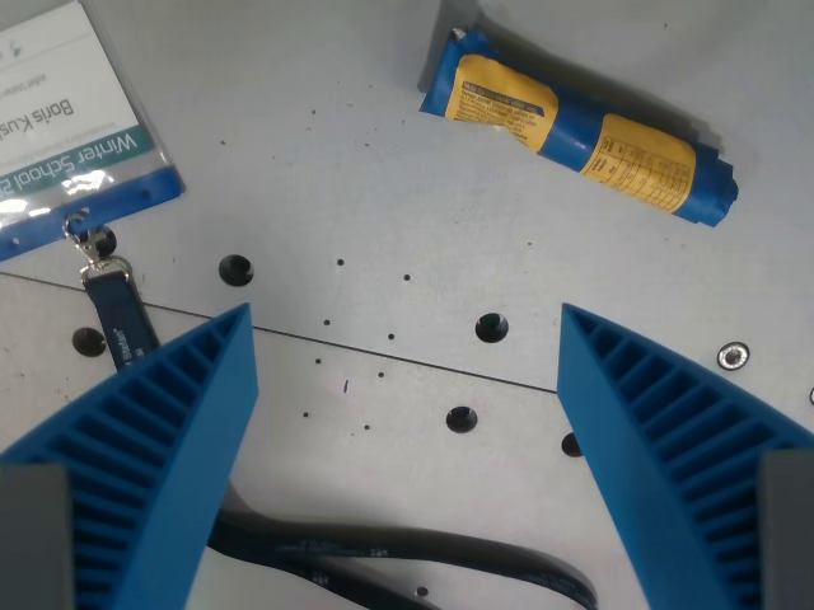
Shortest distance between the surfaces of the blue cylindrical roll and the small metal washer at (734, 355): 9.2 cm
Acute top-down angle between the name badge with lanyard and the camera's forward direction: 13°
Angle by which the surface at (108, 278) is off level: 8°
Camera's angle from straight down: 25°
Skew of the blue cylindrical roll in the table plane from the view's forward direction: 68°
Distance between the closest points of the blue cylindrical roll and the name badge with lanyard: 17.4 cm
